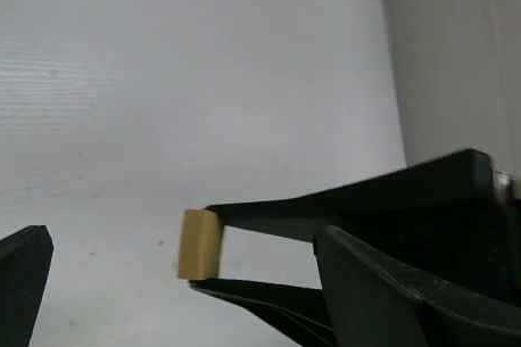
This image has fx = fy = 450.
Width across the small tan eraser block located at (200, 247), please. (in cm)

1.9cm

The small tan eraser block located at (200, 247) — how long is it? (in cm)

3.2cm

